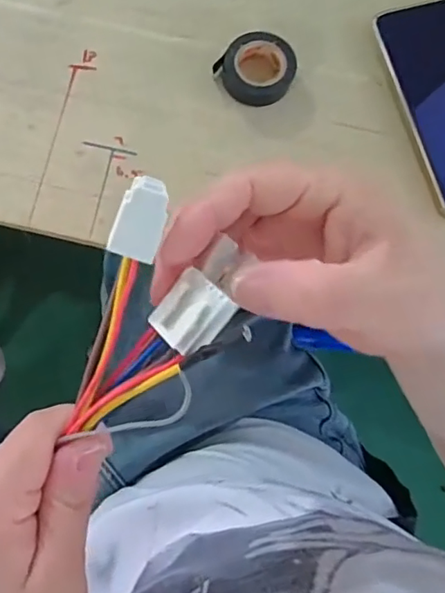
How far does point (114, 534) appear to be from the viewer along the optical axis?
13.69 inches

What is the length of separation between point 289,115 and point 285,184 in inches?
8.74

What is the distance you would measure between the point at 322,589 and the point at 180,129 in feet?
0.929

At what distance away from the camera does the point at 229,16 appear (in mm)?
391

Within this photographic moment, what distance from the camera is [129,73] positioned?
0.375 metres

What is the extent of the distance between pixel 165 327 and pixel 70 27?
30.4 centimetres

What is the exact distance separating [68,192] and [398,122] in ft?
0.800

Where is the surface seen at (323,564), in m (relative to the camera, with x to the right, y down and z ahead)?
(0.041, 0.113, 0.263)

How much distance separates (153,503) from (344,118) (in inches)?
11.57

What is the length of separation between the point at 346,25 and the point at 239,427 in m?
0.339

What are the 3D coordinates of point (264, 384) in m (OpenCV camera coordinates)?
(0.033, 0.073, 0.495)

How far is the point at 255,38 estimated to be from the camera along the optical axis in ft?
1.207

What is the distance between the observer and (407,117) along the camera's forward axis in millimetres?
390

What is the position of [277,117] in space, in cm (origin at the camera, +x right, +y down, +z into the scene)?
(4.0, -13.5, 38.8)

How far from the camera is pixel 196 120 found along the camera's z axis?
381mm

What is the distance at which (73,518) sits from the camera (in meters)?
0.210

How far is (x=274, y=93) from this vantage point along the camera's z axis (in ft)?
1.230

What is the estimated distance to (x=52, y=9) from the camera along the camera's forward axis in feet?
1.213
